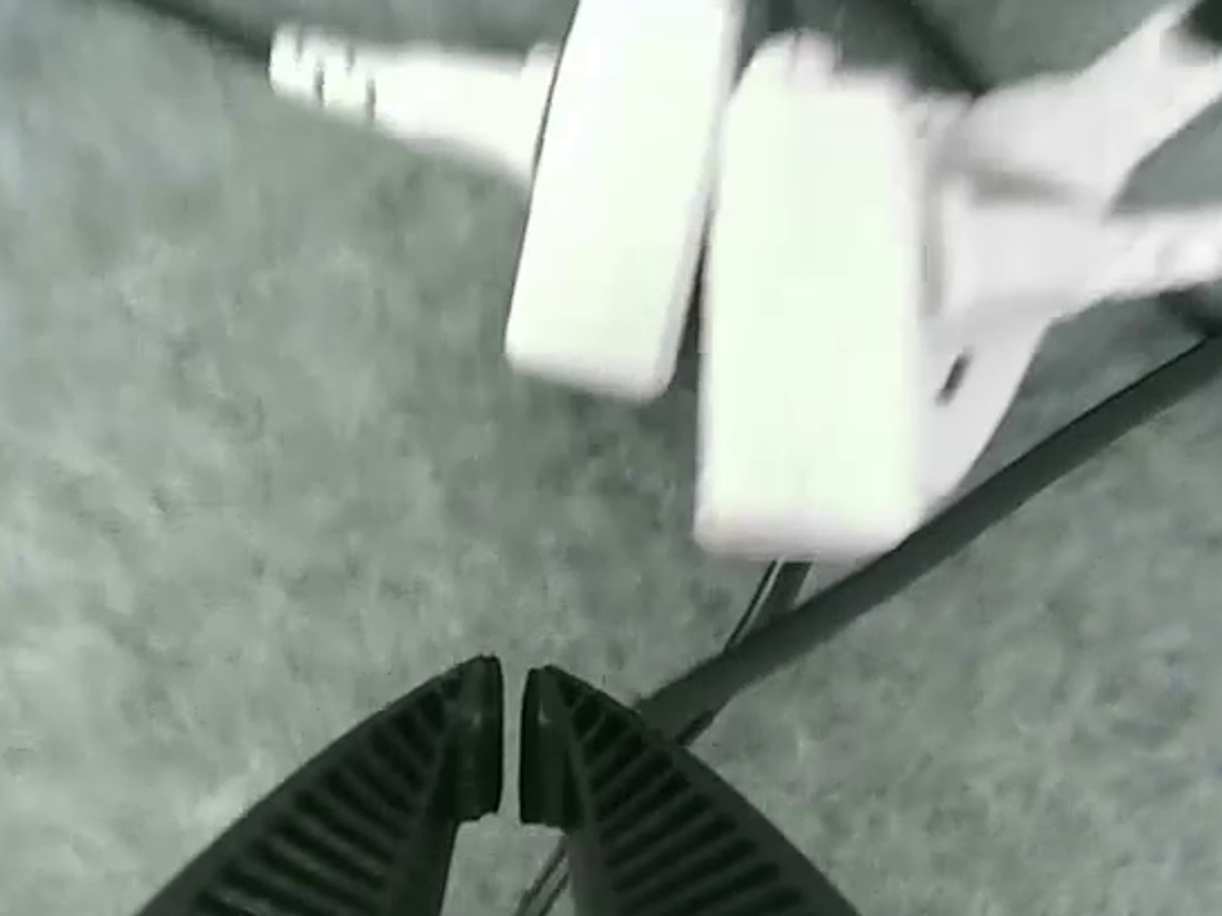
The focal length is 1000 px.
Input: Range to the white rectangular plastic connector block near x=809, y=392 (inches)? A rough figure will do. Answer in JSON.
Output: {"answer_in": 4}
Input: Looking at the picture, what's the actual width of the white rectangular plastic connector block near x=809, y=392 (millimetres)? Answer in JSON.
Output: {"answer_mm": 21}
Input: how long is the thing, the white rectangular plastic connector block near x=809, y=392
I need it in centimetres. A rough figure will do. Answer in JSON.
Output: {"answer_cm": 5}
